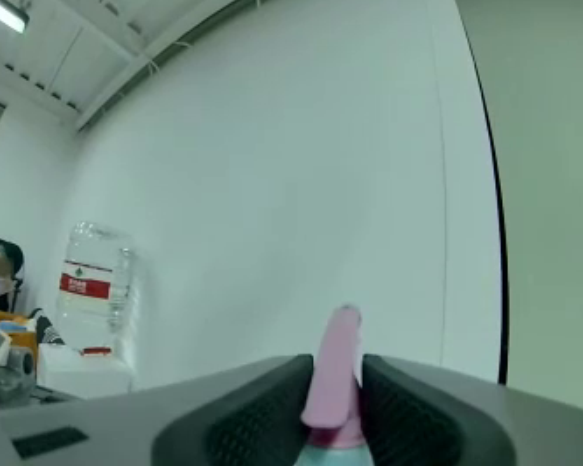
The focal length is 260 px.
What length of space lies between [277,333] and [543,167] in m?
0.740

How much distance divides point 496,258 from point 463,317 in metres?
0.116

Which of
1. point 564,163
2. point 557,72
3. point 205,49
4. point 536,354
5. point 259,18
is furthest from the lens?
point 205,49

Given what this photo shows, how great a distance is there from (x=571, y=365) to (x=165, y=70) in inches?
99.15

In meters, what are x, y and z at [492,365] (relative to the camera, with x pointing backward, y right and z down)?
(-0.310, 0.303, 0.211)

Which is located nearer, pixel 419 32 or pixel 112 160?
pixel 419 32

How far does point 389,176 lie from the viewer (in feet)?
1.676

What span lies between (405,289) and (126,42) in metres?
2.516

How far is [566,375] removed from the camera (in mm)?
312

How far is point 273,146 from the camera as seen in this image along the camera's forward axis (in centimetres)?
73.7

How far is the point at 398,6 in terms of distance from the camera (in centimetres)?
67.7

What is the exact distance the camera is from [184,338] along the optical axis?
703mm

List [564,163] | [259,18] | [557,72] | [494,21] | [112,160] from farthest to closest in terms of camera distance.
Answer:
[112,160]
[259,18]
[494,21]
[557,72]
[564,163]

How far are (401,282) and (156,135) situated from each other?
1.375m

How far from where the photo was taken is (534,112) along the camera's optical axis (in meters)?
0.488

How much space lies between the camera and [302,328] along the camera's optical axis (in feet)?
1.695

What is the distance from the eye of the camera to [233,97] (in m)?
0.976

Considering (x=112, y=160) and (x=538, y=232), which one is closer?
(x=538, y=232)

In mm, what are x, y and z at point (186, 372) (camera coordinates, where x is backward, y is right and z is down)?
(-665, -294, 372)

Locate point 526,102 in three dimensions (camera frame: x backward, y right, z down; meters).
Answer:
(-0.508, 0.634, -0.372)

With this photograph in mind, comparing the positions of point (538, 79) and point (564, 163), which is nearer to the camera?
point (564, 163)

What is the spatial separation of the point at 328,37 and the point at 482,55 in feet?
1.749

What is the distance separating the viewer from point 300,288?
1.794ft
